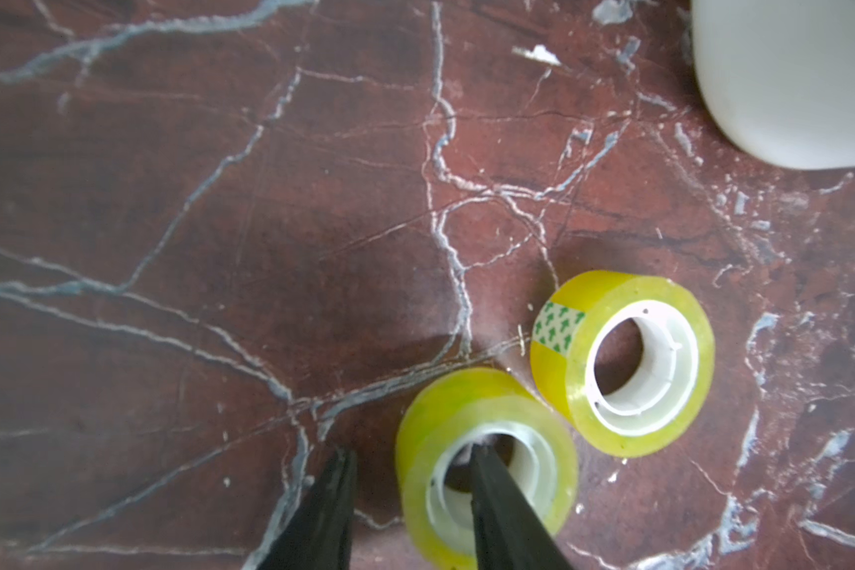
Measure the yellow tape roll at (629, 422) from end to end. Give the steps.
Actual size: about 4.8 cm
Edges: (565, 416), (689, 292)
Size in the image = sqrt((689 - 565)^2 + (416 - 292)^2) = 175 px
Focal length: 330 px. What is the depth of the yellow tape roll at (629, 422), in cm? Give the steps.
Distance from the camera = focal length * actual size / size in the image = 330 * 4.8 / 175 = 9.1 cm
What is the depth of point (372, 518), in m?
0.10
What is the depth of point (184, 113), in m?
0.08
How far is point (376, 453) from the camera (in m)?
0.10
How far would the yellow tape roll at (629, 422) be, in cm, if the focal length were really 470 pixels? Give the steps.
Distance from the camera = focal length * actual size / size in the image = 470 * 4.8 / 175 = 12.9 cm
